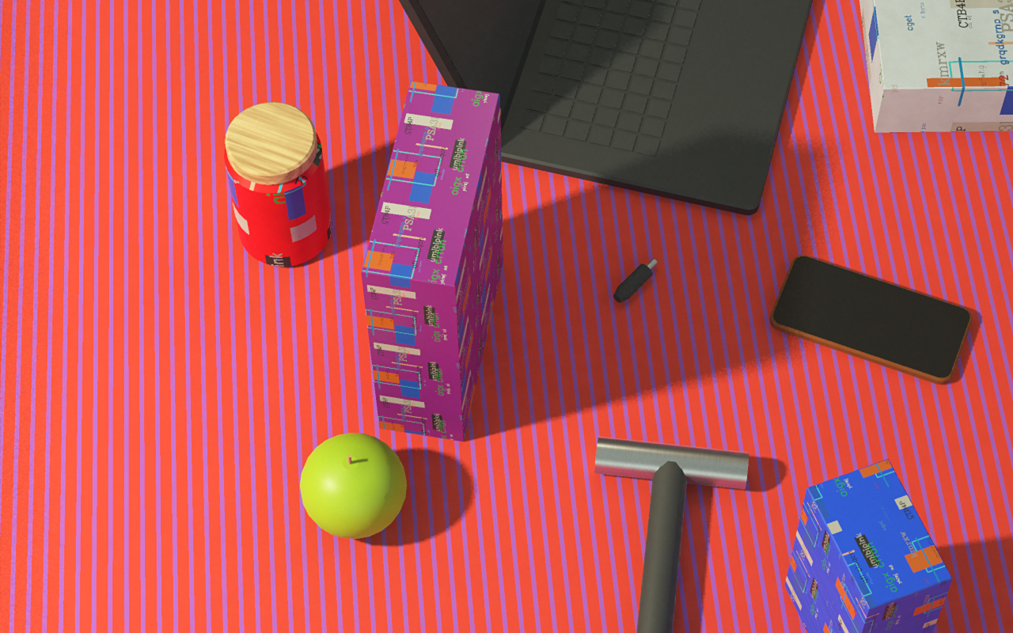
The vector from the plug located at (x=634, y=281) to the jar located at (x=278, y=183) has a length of 28 cm.
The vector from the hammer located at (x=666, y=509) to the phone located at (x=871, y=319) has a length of 23 cm.
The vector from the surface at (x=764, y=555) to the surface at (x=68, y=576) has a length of 50 cm.
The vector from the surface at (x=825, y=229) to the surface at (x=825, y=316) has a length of 9 cm.
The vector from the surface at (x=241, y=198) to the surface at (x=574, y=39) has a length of 33 cm.
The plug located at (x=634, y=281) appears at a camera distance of 175 cm.
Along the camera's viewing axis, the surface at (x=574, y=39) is 187 cm out.
